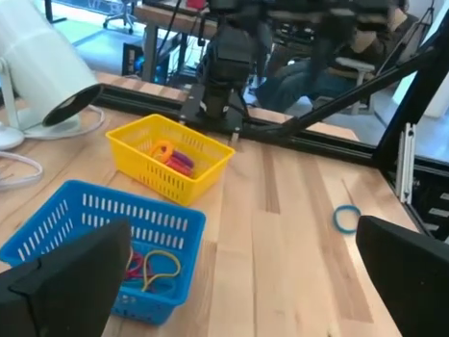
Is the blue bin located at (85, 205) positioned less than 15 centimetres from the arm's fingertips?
No.
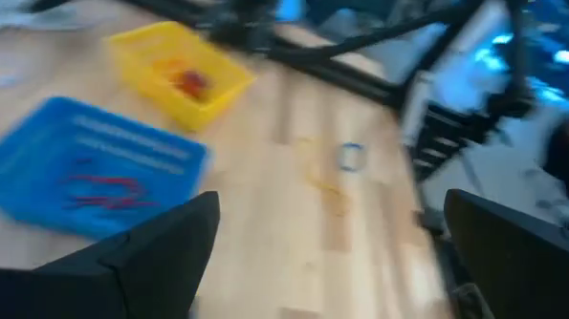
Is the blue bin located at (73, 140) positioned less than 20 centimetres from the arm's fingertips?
No.
